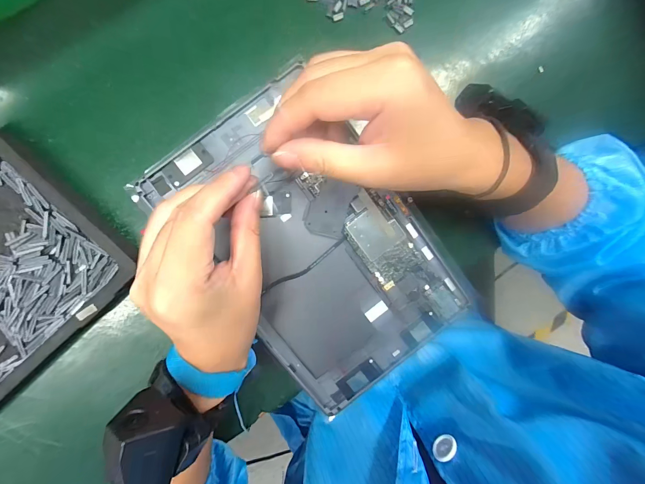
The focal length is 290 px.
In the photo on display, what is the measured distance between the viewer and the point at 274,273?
0.794ft

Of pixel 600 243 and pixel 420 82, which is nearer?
pixel 420 82

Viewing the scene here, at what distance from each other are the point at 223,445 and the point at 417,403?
18.4cm

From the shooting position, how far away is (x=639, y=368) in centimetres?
20.4

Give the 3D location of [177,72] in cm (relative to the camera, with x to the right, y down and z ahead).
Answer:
(-12.1, -14.2, 23.8)

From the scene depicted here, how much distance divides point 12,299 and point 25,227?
5.9 centimetres

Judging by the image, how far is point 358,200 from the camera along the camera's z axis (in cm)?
24.0

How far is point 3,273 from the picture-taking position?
8.92 inches

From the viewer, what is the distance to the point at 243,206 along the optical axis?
17.4 centimetres

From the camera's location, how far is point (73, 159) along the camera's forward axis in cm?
23.5

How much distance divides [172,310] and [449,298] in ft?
0.739

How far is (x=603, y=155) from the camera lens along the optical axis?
0.222 m

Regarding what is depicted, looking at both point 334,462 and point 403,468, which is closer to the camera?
point 403,468

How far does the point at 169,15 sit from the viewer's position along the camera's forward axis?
22.5 centimetres

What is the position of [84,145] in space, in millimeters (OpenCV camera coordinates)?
(-198, -80, 237)

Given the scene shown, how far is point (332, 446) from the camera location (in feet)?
0.784

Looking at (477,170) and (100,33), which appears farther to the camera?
(100,33)

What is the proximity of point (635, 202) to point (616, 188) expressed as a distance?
1.4 centimetres

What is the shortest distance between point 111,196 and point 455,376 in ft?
1.102

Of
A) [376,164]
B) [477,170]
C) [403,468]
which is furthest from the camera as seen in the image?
[403,468]

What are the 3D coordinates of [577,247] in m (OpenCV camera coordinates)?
(0.199, 0.004, 0.223)

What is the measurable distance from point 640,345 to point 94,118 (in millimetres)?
457

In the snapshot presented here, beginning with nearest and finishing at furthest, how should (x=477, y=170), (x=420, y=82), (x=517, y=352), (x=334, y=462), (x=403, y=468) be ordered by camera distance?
(x=420, y=82) → (x=477, y=170) → (x=403, y=468) → (x=334, y=462) → (x=517, y=352)
